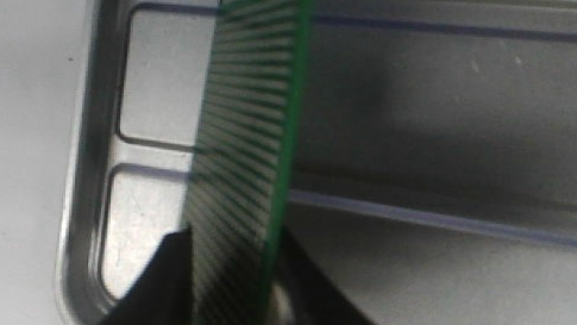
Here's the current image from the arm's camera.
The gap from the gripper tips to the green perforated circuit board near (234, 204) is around 1.4 cm.
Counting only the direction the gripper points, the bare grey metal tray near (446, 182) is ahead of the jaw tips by 2.7 cm.
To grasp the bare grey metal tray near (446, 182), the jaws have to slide right.
